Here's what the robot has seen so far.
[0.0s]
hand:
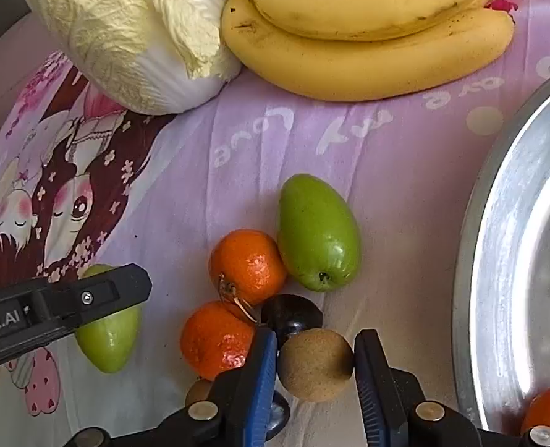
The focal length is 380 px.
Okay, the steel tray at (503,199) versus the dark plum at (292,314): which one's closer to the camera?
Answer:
the steel tray
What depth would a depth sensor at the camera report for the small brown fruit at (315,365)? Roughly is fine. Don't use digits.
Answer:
one hundred thirteen millimetres
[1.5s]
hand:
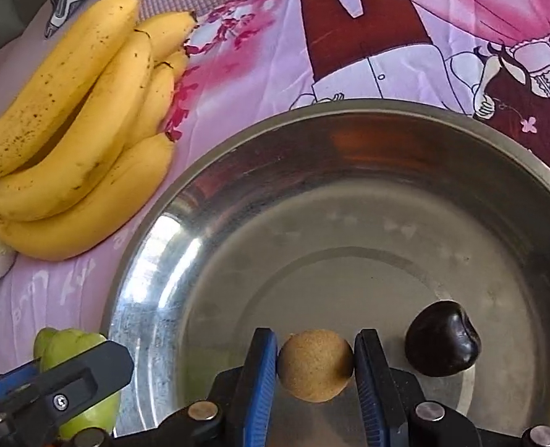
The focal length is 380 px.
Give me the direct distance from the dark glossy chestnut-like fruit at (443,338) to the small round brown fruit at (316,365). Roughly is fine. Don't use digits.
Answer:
fifty-one millimetres
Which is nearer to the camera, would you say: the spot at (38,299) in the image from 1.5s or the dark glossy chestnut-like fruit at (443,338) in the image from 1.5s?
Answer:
the dark glossy chestnut-like fruit at (443,338) in the image from 1.5s
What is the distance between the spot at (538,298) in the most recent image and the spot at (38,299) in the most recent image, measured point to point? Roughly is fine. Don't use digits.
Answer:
three hundred twenty-seven millimetres
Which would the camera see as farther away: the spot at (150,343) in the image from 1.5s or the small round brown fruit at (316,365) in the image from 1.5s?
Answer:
the spot at (150,343) in the image from 1.5s
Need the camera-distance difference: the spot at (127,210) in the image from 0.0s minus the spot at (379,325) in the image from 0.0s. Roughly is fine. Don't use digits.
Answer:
one hundred three millimetres
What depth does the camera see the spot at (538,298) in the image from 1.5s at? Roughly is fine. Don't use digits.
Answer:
one hundred thirty millimetres
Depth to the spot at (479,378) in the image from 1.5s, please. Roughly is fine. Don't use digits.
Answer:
one hundred thirty-four millimetres
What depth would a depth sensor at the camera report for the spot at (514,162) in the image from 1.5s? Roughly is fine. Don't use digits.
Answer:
one hundred twenty-eight millimetres
